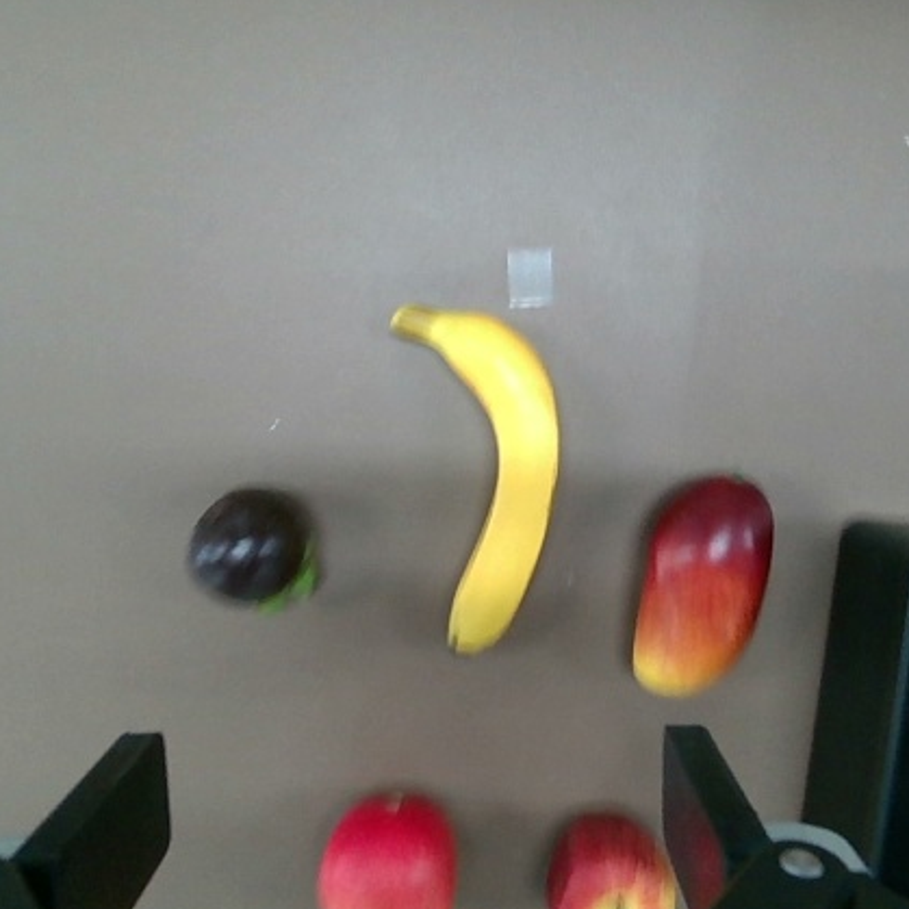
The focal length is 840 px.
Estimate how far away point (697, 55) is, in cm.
44.4
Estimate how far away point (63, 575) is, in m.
0.480
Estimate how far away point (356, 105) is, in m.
0.448
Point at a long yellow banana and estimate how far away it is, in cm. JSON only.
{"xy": [489, 354], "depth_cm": 43.2}
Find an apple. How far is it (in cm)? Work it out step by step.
Location: (387, 877)
Edges: (319, 867), (454, 867)
Span in pixels = 454 − 319 = 135 px
Real span ≈ 7.2 cm
Distance = focal length × real span ÷ span in pixels = 840 × 7.2 ÷ 135 = 44.8 cm
